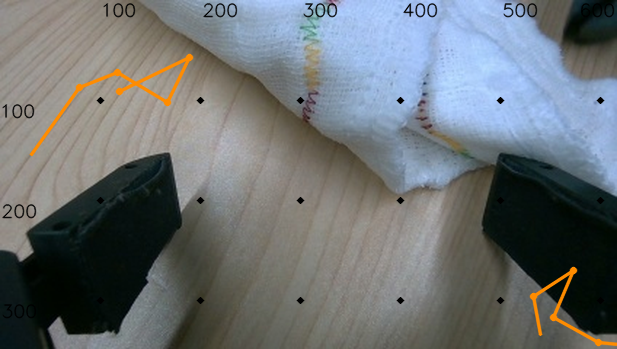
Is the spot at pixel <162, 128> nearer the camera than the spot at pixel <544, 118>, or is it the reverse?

the spot at pixel <544, 118>

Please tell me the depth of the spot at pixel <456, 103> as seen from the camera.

8.3 centimetres

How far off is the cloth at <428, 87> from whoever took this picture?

8.3 centimetres

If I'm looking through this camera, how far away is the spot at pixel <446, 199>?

9.8 centimetres

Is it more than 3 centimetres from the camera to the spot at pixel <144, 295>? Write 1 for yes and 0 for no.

1

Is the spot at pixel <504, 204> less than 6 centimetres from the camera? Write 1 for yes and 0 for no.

0

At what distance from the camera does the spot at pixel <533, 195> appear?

6.8 centimetres

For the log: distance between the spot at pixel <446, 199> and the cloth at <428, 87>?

3.6 centimetres

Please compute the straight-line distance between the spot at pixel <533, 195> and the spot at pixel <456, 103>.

2.9 centimetres

